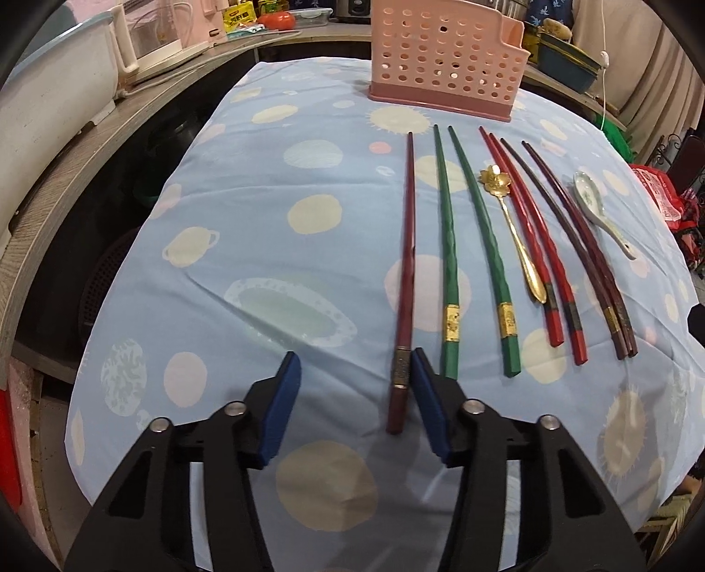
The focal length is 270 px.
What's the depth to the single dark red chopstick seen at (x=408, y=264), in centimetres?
14.8 cm
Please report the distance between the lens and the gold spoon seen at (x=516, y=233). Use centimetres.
16.2 cm
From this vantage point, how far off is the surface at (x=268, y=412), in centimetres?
7.6 cm
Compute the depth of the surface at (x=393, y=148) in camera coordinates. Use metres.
0.207 m
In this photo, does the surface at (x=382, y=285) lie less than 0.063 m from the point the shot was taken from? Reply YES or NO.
NO
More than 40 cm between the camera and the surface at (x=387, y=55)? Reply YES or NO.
NO
